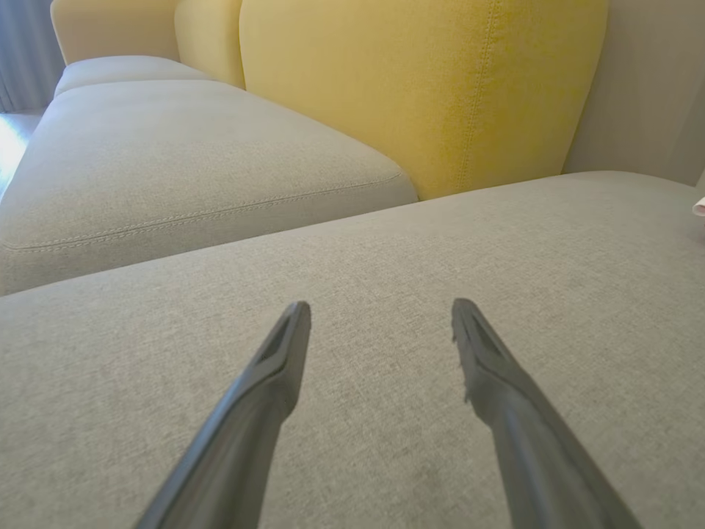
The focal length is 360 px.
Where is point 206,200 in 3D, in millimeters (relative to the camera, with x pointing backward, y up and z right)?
(-443, 76, -173)

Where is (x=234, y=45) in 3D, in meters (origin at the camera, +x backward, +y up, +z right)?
(-1.362, 0.803, -0.430)

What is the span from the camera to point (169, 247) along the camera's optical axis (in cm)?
41.2

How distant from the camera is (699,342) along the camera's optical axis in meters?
0.178

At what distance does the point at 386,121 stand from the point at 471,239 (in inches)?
18.15

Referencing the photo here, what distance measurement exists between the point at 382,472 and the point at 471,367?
70 mm

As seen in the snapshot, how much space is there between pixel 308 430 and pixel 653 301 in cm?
22.1

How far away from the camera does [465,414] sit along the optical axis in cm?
14.3

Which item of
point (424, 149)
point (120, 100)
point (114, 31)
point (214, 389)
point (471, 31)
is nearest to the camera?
point (214, 389)

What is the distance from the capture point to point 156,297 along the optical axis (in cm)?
22.4

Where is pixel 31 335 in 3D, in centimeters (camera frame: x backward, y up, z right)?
(-19.6, -3.8, -17.1)

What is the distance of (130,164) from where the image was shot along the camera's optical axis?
480 millimetres

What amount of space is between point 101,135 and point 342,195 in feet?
1.353

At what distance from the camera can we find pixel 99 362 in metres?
0.175

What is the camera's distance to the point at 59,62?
2.697 meters

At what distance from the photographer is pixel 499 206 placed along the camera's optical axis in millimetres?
351

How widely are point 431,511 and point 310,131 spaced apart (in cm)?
66.6

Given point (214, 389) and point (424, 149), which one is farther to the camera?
point (424, 149)

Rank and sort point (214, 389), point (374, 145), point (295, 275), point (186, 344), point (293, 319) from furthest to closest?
point (374, 145), point (295, 275), point (186, 344), point (214, 389), point (293, 319)

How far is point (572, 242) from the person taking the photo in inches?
10.65

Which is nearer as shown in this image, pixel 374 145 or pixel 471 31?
pixel 471 31

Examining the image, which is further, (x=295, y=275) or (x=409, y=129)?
(x=409, y=129)

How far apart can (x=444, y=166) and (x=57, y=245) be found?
516mm
